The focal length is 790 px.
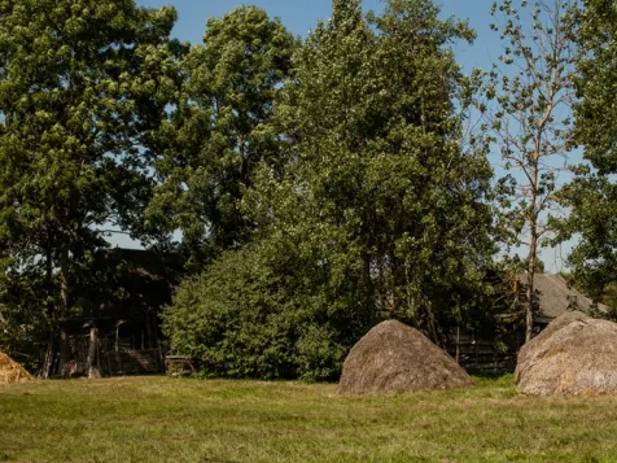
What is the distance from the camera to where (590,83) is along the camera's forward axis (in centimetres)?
2921

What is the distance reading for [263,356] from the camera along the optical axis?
31964 mm

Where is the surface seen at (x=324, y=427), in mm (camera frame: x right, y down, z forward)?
(310, 3668, 14881)

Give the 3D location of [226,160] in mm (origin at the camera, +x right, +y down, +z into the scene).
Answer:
(-3945, -3446, 38906)

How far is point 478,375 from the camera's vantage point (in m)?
33.3

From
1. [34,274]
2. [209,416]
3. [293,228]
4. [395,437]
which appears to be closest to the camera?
[395,437]

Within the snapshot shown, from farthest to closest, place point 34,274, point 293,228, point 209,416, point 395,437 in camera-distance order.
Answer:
point 34,274, point 293,228, point 209,416, point 395,437

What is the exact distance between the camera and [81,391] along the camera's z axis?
26563mm

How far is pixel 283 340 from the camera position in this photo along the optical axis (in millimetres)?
31907

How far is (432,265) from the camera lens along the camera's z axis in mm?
30718

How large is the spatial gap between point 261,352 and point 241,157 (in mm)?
12269

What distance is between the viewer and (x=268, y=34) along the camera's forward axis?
4334cm

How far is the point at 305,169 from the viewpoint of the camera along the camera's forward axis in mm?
32448

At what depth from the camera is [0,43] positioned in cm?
3769

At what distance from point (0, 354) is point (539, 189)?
70.9ft

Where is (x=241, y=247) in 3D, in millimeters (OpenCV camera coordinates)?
(-3227, 762, 39188)

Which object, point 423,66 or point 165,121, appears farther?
point 165,121

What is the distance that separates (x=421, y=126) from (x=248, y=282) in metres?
9.75

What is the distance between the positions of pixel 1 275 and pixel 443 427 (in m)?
26.7

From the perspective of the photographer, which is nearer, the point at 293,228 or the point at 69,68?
the point at 293,228

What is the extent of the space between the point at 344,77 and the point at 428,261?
8.32m

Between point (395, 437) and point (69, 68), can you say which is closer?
point (395, 437)

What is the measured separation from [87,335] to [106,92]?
39.5 feet
